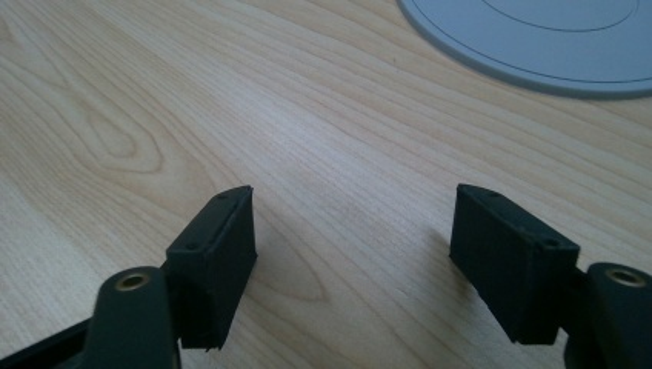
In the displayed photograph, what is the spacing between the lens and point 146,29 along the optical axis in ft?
0.542

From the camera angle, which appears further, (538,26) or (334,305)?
(538,26)

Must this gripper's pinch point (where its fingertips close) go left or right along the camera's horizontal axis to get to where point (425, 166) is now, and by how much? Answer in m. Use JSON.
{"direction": "right", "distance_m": 0.028}

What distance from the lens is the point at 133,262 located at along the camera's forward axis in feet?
0.345

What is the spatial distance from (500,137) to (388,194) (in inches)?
2.06

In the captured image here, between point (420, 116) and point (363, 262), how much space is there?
66mm

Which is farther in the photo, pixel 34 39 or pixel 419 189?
pixel 34 39

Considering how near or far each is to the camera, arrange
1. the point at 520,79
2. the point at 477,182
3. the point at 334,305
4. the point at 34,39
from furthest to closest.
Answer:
1. the point at 34,39
2. the point at 520,79
3. the point at 477,182
4. the point at 334,305

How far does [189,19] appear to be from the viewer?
17.0cm

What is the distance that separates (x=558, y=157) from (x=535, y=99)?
0.098ft

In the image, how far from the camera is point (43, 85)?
14.6 cm

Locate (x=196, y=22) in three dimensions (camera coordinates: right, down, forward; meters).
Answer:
(-0.066, -0.082, 0.169)

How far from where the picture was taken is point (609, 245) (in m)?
0.107

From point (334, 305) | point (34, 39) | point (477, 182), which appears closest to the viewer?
point (334, 305)

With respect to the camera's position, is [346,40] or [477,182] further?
[346,40]

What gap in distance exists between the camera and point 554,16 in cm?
16.1

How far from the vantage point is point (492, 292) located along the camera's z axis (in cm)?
7.4

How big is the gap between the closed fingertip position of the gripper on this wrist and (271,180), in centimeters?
3.0

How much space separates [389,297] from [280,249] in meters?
0.037

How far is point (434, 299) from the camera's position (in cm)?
9.9

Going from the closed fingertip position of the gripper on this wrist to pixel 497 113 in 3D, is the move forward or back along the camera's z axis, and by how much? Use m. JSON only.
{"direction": "forward", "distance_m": 0.024}

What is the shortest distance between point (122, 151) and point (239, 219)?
78 mm

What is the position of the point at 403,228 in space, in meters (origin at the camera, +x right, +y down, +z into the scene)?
(0.026, 0.015, 0.111)

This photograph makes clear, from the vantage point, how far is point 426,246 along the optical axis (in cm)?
10.7

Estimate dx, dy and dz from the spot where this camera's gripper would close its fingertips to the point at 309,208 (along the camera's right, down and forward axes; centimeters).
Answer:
(-1.4, 0.2, 0.2)

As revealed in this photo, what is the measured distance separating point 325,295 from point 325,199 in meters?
0.033

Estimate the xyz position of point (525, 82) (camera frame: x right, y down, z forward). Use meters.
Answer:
(0.085, -0.043, 0.141)
